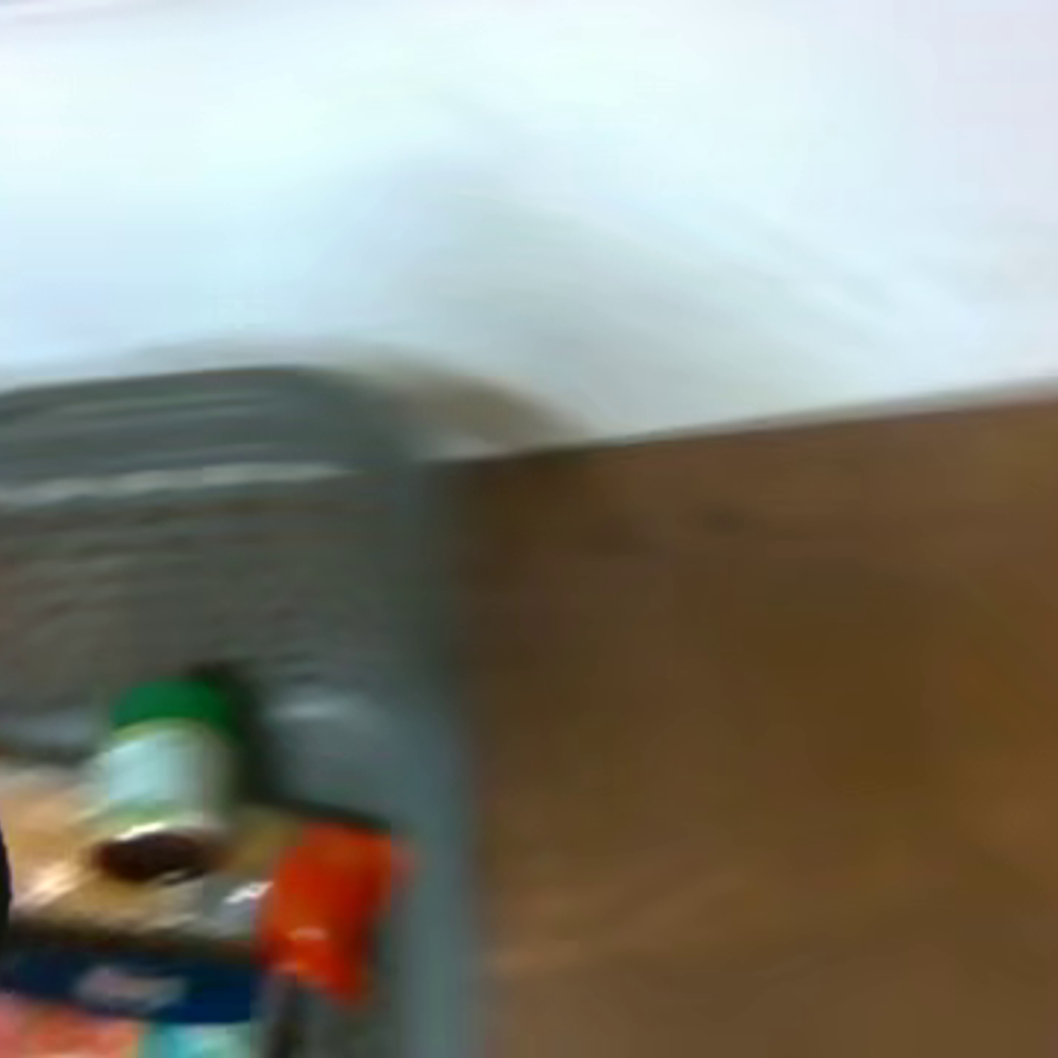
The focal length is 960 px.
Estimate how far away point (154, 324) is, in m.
0.56
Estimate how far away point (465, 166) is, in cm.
50.0
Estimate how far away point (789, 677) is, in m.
0.62
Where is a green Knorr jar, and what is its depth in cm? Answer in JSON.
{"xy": [163, 768], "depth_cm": 48.8}
